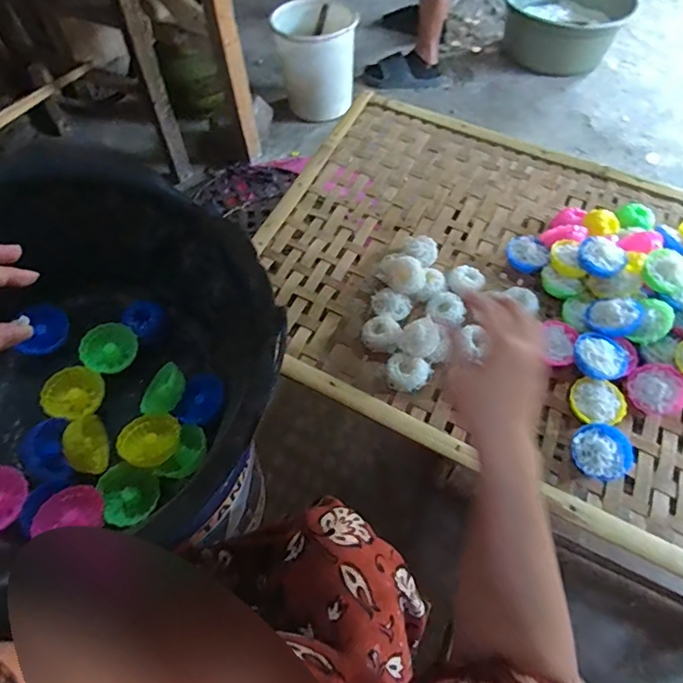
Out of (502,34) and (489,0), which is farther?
(489,0)

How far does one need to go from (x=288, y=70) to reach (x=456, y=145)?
0.707 meters

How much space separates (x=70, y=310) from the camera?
1.987 ft

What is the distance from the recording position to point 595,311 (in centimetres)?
60.6

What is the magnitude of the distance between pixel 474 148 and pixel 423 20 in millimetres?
898

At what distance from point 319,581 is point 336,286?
39.5 centimetres

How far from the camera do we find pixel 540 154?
859 mm

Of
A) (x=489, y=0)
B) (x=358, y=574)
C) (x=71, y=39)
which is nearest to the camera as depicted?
(x=358, y=574)

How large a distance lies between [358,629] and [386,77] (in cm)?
156.3

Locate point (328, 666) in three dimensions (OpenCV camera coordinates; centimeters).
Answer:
(-0.9, 21.8, 32.1)

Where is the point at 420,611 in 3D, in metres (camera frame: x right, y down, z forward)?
(0.083, 0.283, 0.501)

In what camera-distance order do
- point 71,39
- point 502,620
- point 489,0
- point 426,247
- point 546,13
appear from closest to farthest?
1. point 502,620
2. point 426,247
3. point 71,39
4. point 546,13
5. point 489,0

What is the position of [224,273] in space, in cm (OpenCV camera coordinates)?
(-12.7, -7.4, 51.9)

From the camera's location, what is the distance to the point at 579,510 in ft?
1.718

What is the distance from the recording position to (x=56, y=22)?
1292 mm

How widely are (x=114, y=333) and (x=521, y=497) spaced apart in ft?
1.519

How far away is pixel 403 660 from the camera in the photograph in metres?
0.473

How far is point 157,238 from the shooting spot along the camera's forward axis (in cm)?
57.3

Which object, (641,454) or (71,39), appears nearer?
(641,454)

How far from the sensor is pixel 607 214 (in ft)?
2.365

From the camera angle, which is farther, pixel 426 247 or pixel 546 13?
pixel 546 13

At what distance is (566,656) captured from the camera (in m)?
0.336

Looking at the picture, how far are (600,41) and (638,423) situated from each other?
1.491 meters
